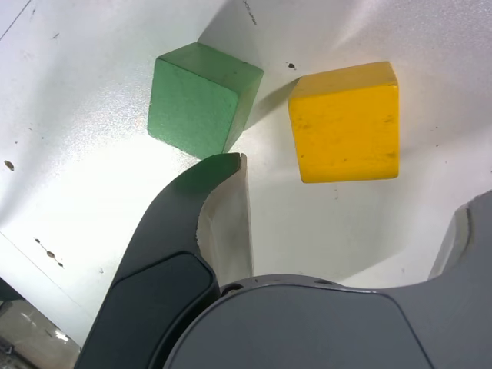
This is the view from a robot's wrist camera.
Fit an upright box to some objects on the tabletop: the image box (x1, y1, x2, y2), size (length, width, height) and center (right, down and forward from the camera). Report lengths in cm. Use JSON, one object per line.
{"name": "yellow cube", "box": [288, 62, 399, 183], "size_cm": [3.8, 3.8, 4.3], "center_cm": [4.4, -3.0, 13.2]}
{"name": "green cube", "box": [148, 43, 263, 159], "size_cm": [4.1, 3.8, 4.2], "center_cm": [-1.8, -4.2, 14.8]}

